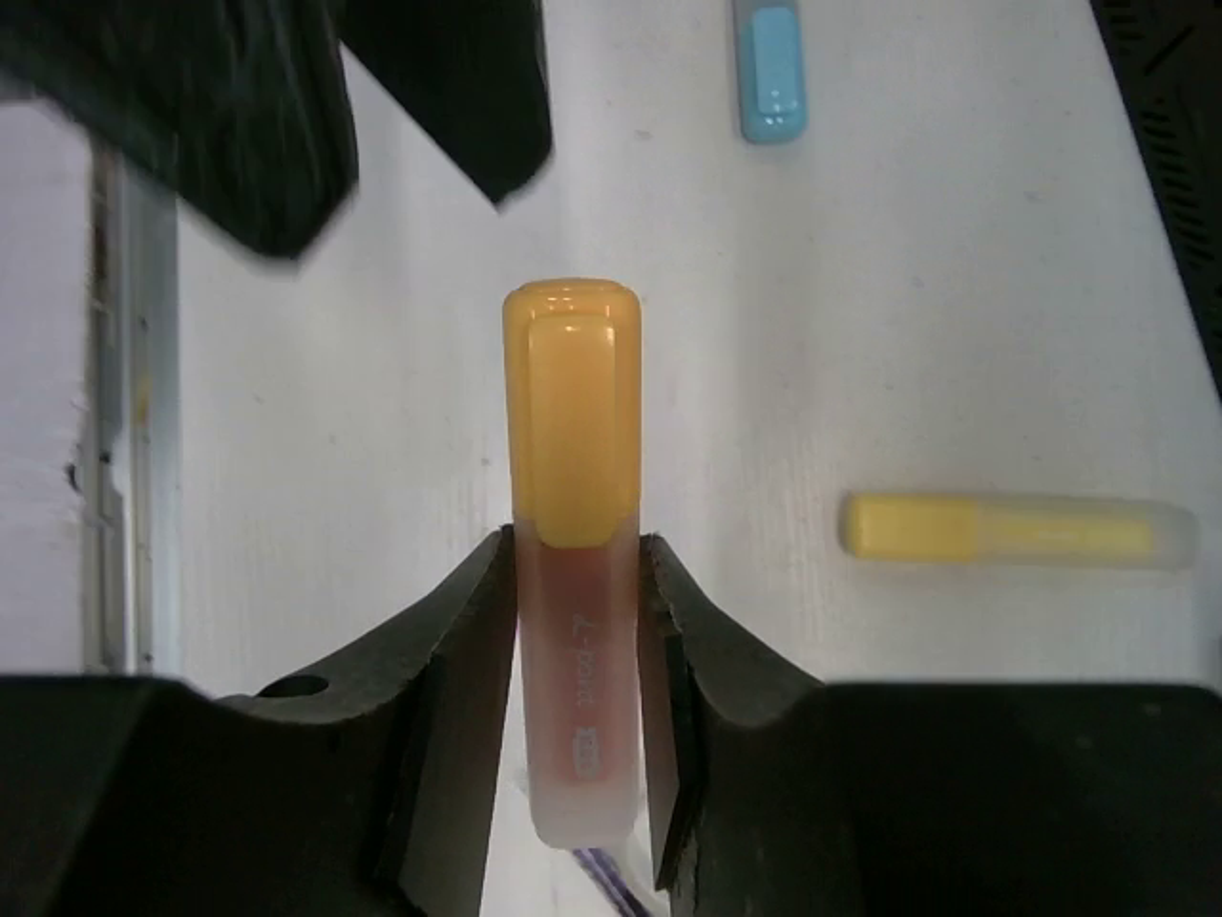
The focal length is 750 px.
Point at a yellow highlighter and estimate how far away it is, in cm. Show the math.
Location: (884, 526)
Opposite edges: (1018, 563), (1020, 496)
Size in the image = √((1020 - 1018)² + (563 - 496)²) = 67 px
Actual size ≈ 2.4 cm
Depth = focal length × actual size / size in the image = 750 × 2.4 / 67 = 26.9 cm
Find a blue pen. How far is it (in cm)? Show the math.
Location: (770, 67)
Opposite edges: (737, 72), (802, 68)
Size in the image = √((802 - 737)² + (72 - 68)²) = 65 px
Actual size ≈ 2.4 cm
Depth = focal length × actual size / size in the image = 750 × 2.4 / 65 = 27.7 cm
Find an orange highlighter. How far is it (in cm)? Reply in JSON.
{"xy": [569, 329], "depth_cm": 11.9}
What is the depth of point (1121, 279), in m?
0.273
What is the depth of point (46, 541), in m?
0.317
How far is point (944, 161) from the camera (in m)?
0.282
